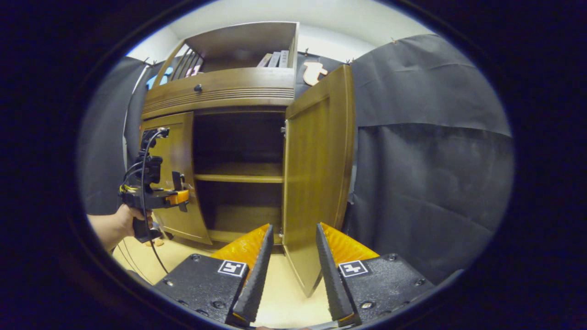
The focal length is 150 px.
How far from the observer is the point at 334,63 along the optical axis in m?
1.00

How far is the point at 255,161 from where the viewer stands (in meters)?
0.66

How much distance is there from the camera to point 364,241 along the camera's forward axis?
0.87 meters

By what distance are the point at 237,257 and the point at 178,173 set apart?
1.211ft

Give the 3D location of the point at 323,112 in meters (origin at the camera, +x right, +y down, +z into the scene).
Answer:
(0.036, -0.078, 0.167)

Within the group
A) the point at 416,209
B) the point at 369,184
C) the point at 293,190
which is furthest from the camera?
the point at 369,184

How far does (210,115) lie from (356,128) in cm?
101.6

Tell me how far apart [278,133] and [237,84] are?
35.3 centimetres

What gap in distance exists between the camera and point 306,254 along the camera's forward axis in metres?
0.23

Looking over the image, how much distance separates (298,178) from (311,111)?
0.470 ft

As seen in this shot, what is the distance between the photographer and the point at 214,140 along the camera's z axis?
60.8cm

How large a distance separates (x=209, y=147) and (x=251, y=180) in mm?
368

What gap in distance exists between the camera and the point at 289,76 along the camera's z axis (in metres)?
0.36

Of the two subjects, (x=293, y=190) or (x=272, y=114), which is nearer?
(x=293, y=190)

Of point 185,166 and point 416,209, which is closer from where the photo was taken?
point 185,166

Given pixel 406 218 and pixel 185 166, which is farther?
pixel 406 218

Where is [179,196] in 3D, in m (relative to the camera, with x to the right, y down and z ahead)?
(-0.304, 0.086, 0.297)

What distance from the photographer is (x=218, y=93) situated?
0.33m

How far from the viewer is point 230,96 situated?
0.34m

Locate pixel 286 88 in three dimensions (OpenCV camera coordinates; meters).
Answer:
(-0.023, -0.259, 0.360)

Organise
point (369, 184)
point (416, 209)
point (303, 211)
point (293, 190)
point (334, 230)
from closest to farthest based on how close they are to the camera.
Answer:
point (334, 230) < point (303, 211) < point (293, 190) < point (416, 209) < point (369, 184)

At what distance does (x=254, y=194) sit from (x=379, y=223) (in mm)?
795

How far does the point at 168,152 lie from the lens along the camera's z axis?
13.23 inches
